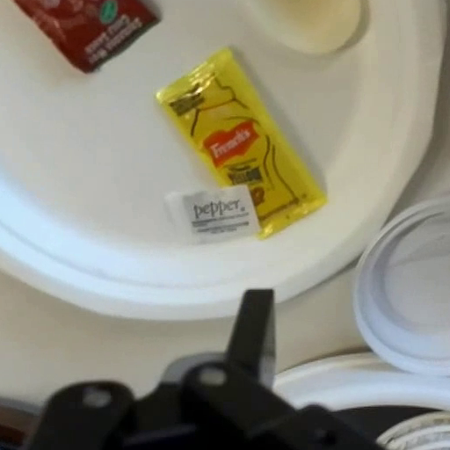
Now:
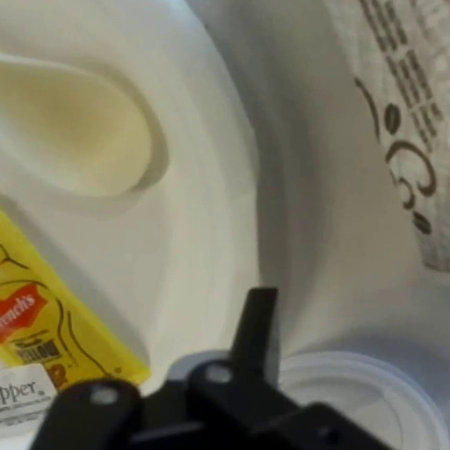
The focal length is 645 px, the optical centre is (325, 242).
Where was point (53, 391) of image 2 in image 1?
[252, 208]
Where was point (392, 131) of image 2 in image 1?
out of view
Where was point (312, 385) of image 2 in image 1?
[447, 222]
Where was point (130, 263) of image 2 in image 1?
[325, 110]
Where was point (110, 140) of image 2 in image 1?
[328, 6]
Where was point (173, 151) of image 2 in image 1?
[374, 19]
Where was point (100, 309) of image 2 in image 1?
[297, 146]
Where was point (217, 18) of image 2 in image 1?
out of view
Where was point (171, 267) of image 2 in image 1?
[357, 116]
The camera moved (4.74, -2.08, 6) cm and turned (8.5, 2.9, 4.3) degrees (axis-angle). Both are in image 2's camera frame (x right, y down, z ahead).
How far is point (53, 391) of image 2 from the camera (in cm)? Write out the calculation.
Same point in image 1: (252, 208)
Lens distortion: small
With the camera's turn undone = (252, 208) rotated by (-8.5, -2.9, -4.3) degrees = (220, 311)
Disparity in x = 220 − 53 = 167 px
Pixels from centre = 220 − 325 = -105 px
Depth = (focal length × move right − pixels from centre × move ahead) / disparity = (645 × 4.74 − (-105) × 6) / 167 = (3057.3 − (-630)) / 167 = 3687.3 / 167 = 22.1 cm
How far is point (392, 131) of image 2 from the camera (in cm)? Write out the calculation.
Same point in image 1: out of view, so can't triangulate
Depth ≈ 15.9 cm
